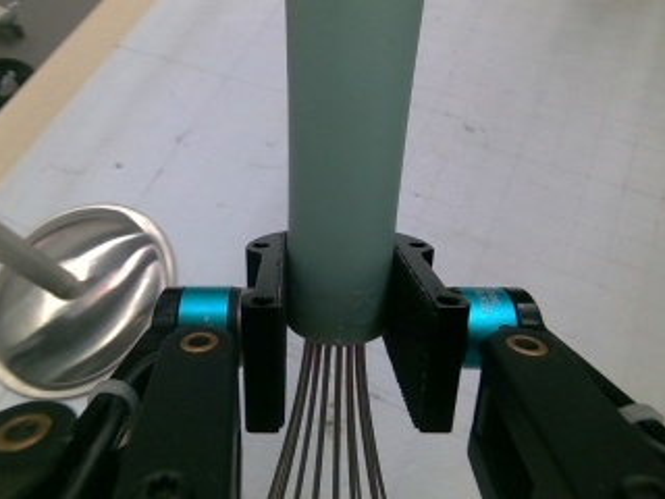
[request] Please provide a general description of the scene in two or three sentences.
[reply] A black robotic gripper with bright blue cylindrical parts holds a whisk by its green handle above a pale surface. To the left, a shiny metal utensil with a rounded head lies partly in view. A tan edge runs along the surface at the upper left, with a darker area beyond it.
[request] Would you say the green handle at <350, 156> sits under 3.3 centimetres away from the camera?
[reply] No
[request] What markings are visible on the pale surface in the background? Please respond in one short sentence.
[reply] The pale surface bears faint grid-like lines and a few dark smudges.
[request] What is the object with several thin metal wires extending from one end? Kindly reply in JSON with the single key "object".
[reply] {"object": "whisk"}
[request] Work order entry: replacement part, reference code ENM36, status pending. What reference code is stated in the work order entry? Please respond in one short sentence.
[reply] The reference code stated in the work order entry is ENM36.
